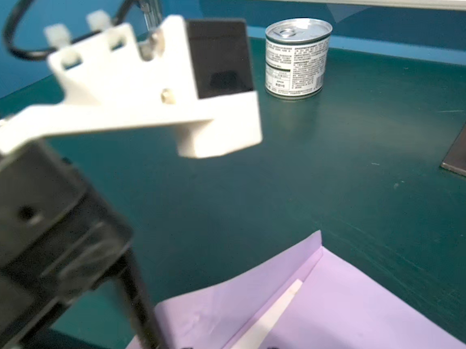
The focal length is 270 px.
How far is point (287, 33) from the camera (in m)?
0.342
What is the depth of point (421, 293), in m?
0.173
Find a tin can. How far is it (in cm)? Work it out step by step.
Position in the image: (297, 61)
Edge pixels: (298, 18), (298, 99)
Apparent span = 99 − 18 = 81 px
True span ≈ 10.3 cm
Depth = focal length × true span ÷ apparent span = 270 × 10.3 ÷ 81 = 34.3 cm
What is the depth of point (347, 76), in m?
0.387
